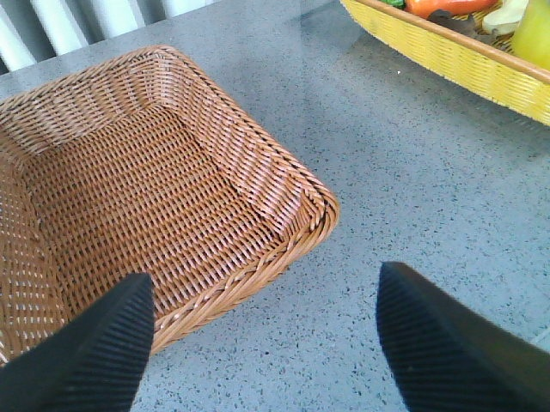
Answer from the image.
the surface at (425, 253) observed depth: 33.3 centimetres
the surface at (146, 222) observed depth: 36.7 centimetres
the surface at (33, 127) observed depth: 43.4 centimetres
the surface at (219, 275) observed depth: 32.5 centimetres
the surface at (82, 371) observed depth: 7.5 centimetres
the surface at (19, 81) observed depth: 56.2 centimetres
